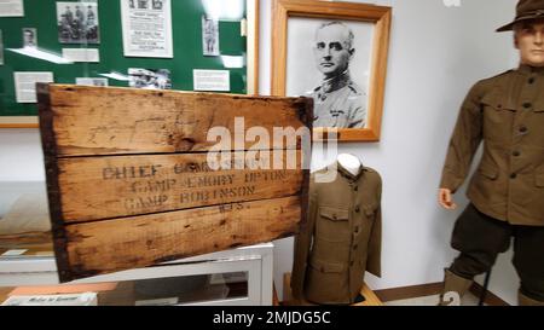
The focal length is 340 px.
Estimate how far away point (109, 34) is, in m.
1.404
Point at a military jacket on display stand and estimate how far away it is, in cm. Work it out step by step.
Position in the image: (339, 237)
Edge pixels: (320, 302), (363, 167)
Apparent size = √((363 − 320)² + (302 − 167)²) = 142 px
Actual size ≈ 62.1 cm
Depth = focal length × actual size ÷ apparent size = 340 × 62.1 ÷ 142 = 148.7 cm
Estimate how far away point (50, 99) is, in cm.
71.3
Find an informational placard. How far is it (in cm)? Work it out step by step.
Position in the image: (29, 85)
Edge pixels: (16, 94), (52, 73)
Apparent size = √((52 − 16)² + (94 − 73)²) = 42 px
Actual size ≈ 17.3 cm
Depth = focal length × actual size ÷ apparent size = 340 × 17.3 ÷ 42 = 140.0 cm
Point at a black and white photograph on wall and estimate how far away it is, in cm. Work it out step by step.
Position in the image: (331, 69)
Edge pixels: (317, 19), (347, 127)
Apparent size = √((347 − 317)² + (127 − 19)²) = 112 px
Actual size ≈ 54.9 cm
Depth = focal length × actual size ÷ apparent size = 340 × 54.9 ÷ 112 = 166.7 cm
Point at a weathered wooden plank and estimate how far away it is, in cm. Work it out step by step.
Position in the image: (166, 174)
Edge pixels: (47, 181), (308, 157)
Apparent size = √((308 − 47)² + (181 − 157)²) = 262 px
Actual size ≈ 62.9 cm
Depth = focal length × actual size ÷ apparent size = 340 × 62.9 ÷ 262 = 81.6 cm
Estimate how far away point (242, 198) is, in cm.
90.3
